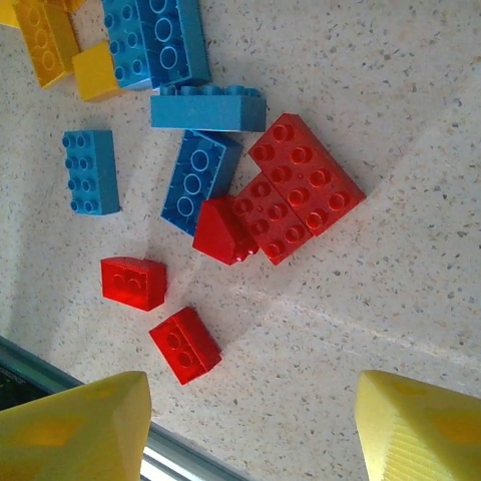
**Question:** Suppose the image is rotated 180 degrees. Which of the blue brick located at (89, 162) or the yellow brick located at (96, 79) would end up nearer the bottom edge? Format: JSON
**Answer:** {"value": "the yellow brick"}

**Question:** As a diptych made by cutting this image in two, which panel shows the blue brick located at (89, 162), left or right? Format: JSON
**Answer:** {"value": "left"}

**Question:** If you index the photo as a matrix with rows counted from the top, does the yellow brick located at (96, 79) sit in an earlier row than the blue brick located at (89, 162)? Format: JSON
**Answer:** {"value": "yes"}

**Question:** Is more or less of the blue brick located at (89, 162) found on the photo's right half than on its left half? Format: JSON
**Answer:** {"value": "less"}

